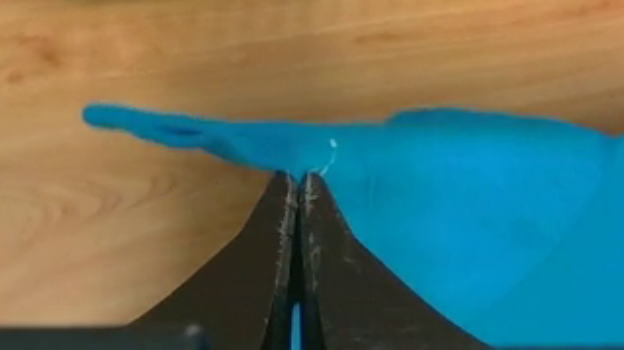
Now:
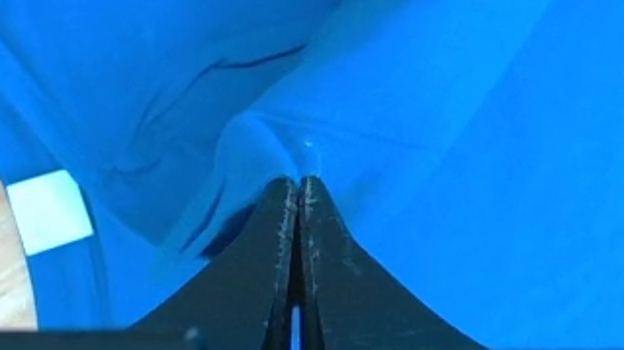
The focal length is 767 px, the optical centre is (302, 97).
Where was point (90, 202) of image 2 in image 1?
out of view
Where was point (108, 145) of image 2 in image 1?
hidden
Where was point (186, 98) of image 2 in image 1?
hidden
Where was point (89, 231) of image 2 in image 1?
out of view
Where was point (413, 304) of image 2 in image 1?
on the gripper
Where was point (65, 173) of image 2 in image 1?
out of view
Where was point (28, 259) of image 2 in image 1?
out of view
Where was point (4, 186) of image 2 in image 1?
out of view
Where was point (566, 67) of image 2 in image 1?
out of view
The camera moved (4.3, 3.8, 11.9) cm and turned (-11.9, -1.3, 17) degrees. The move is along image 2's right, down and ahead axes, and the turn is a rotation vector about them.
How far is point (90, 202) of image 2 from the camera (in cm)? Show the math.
Match in image 1: out of view, so can't triangulate
Depth ~ 27.5 cm
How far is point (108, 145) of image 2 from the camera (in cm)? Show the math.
Match in image 1: hidden, so can't triangulate
Depth ~ 27.5 cm
